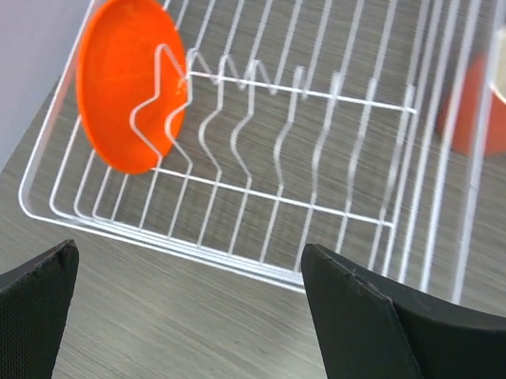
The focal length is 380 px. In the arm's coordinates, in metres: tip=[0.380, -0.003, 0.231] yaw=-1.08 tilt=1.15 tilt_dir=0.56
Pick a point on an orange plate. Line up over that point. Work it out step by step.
Orange plate: pixel (123, 34)
Going straight down, the gripper lands at: (228, 285)
Offset right in the image ≈ -0.073 m
Offset up in the image ≈ 0.191 m
Image right, in the arm's axes = (cos(yaw), sin(yaw)) = (cos(-1.08), sin(-1.08)) = (0.471, -0.882)
Image up, in the arm's axes = (-sin(yaw), cos(yaw)) = (0.882, 0.471)
Move = offset right · image right + offset up · image up = -0.073 · (0.471, -0.882) + 0.191 · (0.882, 0.471) = (0.134, 0.154) m
New position = tip + move = (0.380, -0.003) + (0.134, 0.154) = (0.514, 0.151) m
Distance to move = √(0.134² + 0.154²) = 0.204 m
Lined up before the move (within 0.02 m)? 0.204 ≥ 0.02, so no
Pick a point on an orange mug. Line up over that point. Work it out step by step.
Orange mug: pixel (462, 146)
Going straight down, the gripper lands at: (228, 285)
Offset right in the image ≈ 0.214 m
Offset up in the image ≈ 0.118 m
Image right, in the arm's axes = (cos(yaw), sin(yaw)) = (cos(-1.08), sin(-1.08)) = (0.471, -0.882)
Image up, in the arm's axes = (-sin(yaw), cos(yaw)) = (0.882, 0.471)
Move = offset right · image right + offset up · image up = 0.214 · (0.471, -0.882) + 0.118 · (0.882, 0.471) = (0.205, -0.133) m
New position = tip + move = (0.380, -0.003) + (0.205, -0.133) = (0.585, -0.136) m
Distance to move = √(0.205² + (-0.133)²) = 0.244 m
Lined up before the move (within 0.02 m)? 0.244 ≥ 0.02, so no
